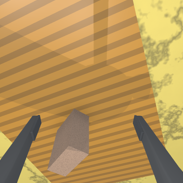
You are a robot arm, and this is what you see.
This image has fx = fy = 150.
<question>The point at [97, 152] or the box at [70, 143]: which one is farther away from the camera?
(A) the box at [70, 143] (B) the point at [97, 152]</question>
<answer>B</answer>
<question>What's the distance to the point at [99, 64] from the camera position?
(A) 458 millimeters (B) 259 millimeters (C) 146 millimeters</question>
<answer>B</answer>
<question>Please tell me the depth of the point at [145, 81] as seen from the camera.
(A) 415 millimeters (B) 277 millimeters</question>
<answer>B</answer>
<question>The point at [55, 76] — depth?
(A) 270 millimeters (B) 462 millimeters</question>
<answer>A</answer>
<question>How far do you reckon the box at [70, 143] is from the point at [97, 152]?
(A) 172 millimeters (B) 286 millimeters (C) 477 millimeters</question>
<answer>A</answer>
